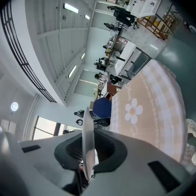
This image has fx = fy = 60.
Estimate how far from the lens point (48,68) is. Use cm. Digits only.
148.0
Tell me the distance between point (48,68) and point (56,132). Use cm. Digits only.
372.9
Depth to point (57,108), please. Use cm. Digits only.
337.1
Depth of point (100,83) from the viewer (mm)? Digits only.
4815
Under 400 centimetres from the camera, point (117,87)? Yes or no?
yes
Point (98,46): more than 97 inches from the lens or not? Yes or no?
yes
